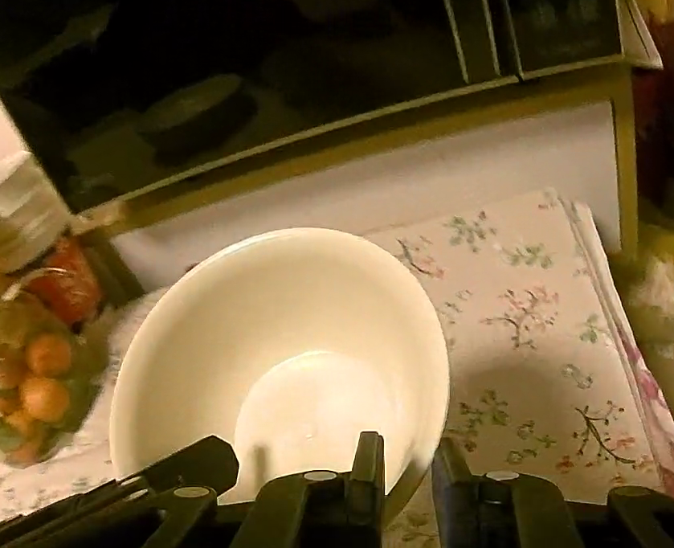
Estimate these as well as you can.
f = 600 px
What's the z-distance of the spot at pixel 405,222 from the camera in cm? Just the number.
51.5
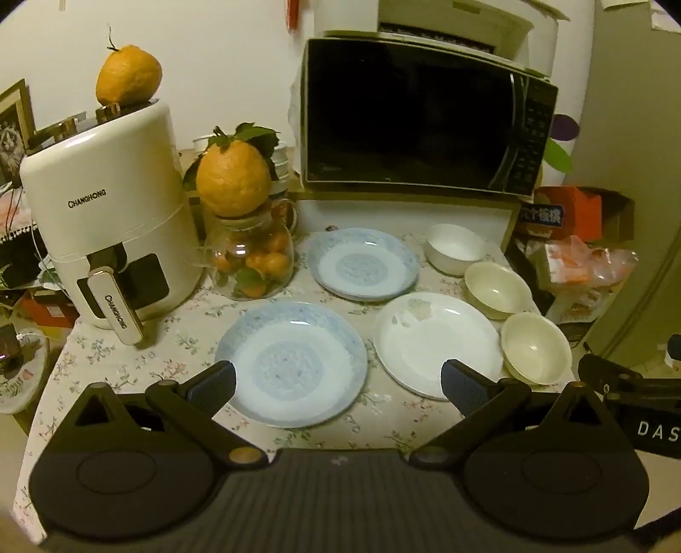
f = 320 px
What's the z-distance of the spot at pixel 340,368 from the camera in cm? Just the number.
37.9
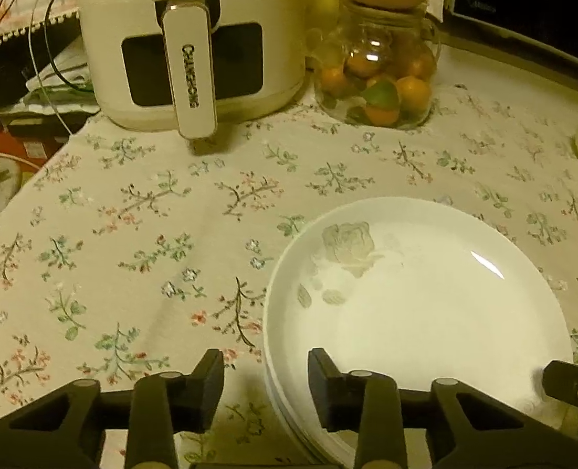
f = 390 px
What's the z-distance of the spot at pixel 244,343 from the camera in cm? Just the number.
22.0
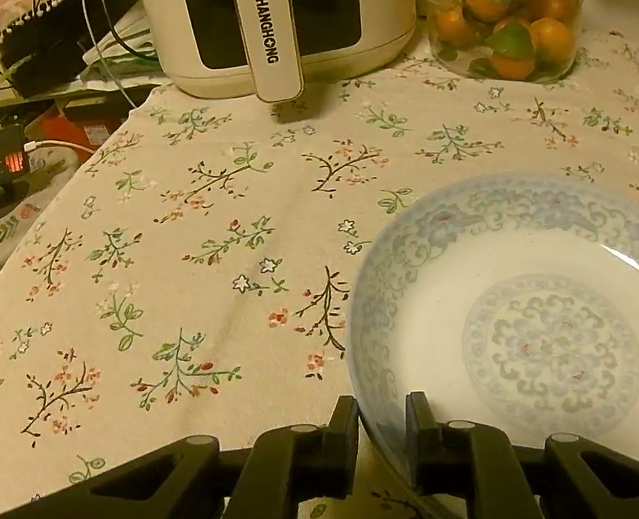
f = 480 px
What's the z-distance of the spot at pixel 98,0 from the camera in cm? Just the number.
63.5
